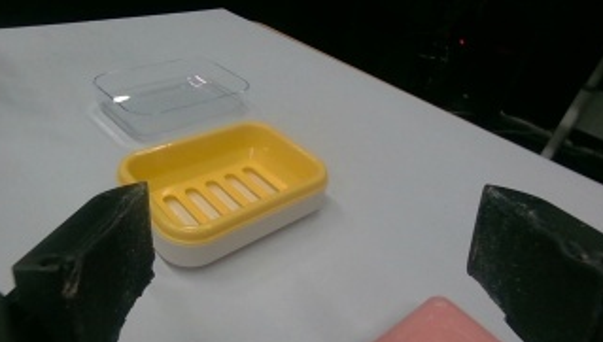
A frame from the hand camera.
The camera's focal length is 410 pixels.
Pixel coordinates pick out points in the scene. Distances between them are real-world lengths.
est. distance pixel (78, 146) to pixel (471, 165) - 14.2 inches.
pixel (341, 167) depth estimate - 14.5 inches.
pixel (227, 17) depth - 27.2 inches.
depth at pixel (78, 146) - 12.9 inches.
